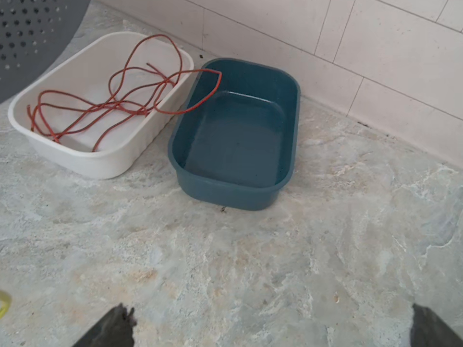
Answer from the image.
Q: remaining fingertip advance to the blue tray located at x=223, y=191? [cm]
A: 26.7 cm in the pointing direction.
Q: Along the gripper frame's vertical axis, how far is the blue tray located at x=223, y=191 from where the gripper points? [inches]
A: Shift 5.5 in down.
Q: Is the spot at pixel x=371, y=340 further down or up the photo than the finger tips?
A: In the photo, the spot at pixel x=371, y=340 appears further down.
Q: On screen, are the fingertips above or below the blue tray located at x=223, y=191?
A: The fingertips appear below the blue tray located at x=223, y=191 in the picture.
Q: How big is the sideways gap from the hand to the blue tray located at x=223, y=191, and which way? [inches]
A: 2.0 in to the left.
